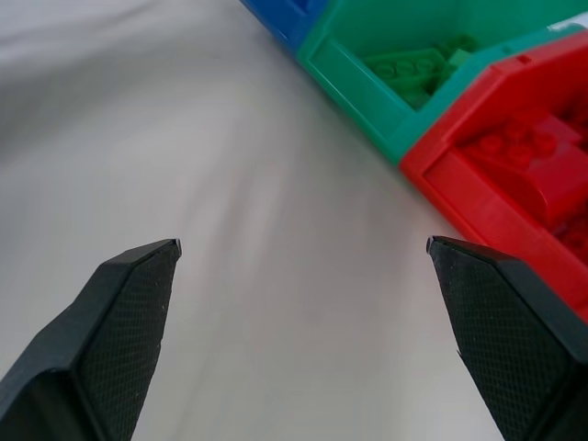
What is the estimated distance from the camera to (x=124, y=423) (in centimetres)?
6.6

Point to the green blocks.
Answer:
(413,68)

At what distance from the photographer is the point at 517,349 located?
65 millimetres

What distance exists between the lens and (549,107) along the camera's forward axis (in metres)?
0.228

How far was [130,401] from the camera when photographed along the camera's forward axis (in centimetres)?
6.9

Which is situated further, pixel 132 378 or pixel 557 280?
pixel 557 280

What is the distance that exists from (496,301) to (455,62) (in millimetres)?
213

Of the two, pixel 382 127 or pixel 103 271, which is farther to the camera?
pixel 382 127

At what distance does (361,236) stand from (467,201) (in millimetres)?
62

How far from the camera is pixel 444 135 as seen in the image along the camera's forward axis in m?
0.194

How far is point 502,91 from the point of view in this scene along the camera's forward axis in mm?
183

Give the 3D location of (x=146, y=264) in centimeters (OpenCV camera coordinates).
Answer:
(-3.1, 1.0, 7.8)

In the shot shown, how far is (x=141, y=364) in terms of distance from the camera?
73 mm

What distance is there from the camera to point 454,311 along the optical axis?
88 millimetres

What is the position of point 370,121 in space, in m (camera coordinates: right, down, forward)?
(0.053, -0.063, 0.235)

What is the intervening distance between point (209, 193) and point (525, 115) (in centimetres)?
19.6

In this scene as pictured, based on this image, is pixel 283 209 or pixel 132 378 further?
pixel 283 209

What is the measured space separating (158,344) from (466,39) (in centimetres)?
34.1
